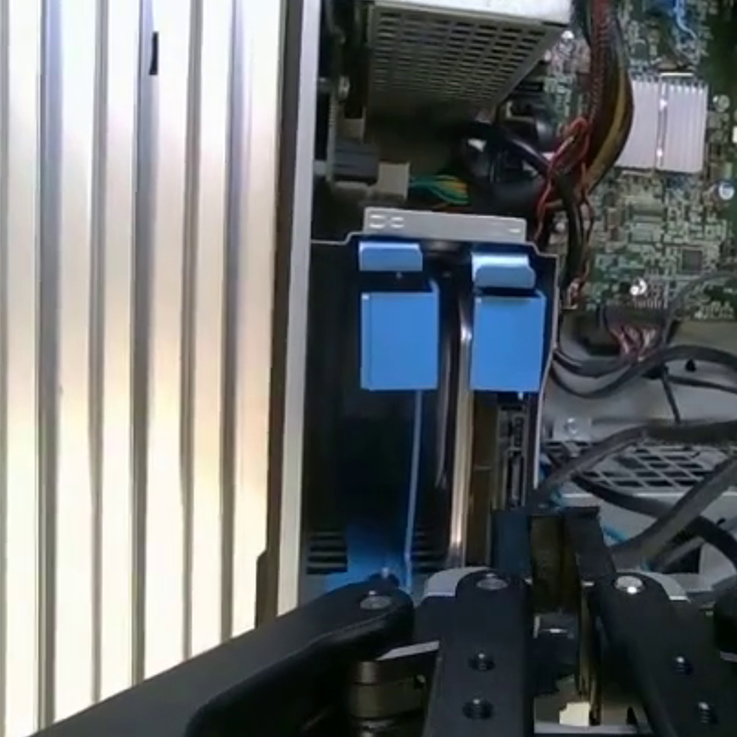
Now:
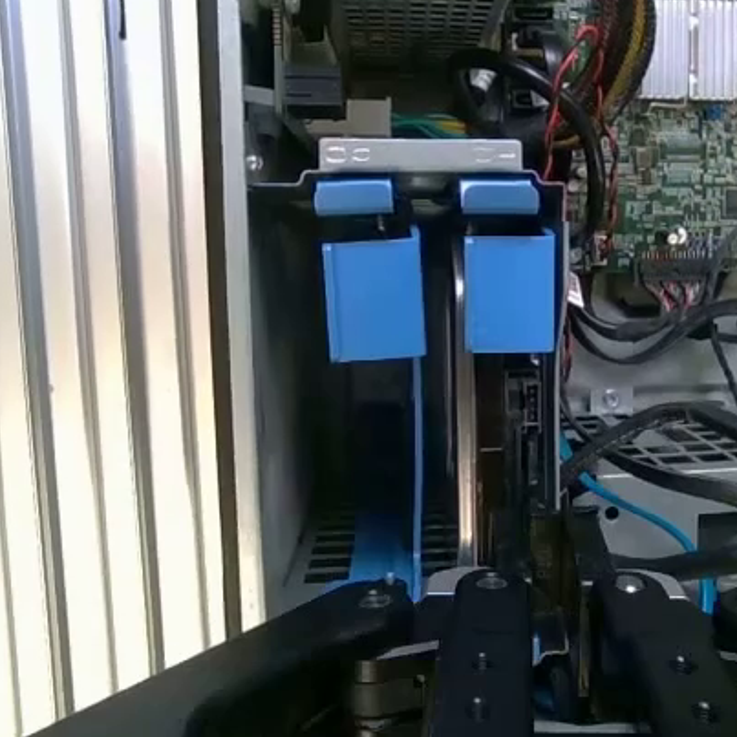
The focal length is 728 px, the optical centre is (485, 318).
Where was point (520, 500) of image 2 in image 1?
[505, 512]
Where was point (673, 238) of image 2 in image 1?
[635, 289]
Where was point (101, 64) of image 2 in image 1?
[132, 95]
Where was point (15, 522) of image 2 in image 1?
[18, 511]
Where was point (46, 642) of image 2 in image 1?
[38, 626]
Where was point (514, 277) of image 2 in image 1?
[512, 330]
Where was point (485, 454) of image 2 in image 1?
[477, 471]
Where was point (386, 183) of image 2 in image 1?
[416, 247]
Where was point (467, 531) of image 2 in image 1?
[457, 536]
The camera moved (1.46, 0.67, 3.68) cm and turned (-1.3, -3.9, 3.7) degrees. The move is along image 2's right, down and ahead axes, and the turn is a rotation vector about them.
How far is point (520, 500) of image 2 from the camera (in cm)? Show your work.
Match in image 1: (505, 512)
Lens distortion: small
With the camera's turn undone = (505, 512) rotated by (1.3, 3.9, -3.7) degrees = (566, 492)
Shift in x = 566 - 520 = 46 px
Pixels from centre = 566 - 485 = 81 px
Depth = (focal length * move right - pixels from centre * move ahead) / shift = (728 * 1.46 - 81 * 3.68) / 46 = (1062.88 - 298.08) / 46 = 764.8 / 46 = 16.6 cm
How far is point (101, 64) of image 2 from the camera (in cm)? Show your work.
Match in image 1: (132, 95)
Lens distortion: small
With the camera's turn undone = (132, 95) rotated by (1.3, 3.9, -3.7) degrees = (176, 105)
Shift in x = 176 - 101 = 75 px
Pixels from centre = 176 - 485 = -309 px
Depth = (focal length * move right - pixels from centre * move ahead) / shift = (728 * 1.46 - (-309) * 3.68) / 75 = (1062.88 - (-1137.12)) / 75 = 2200 / 75 = 29.3 cm
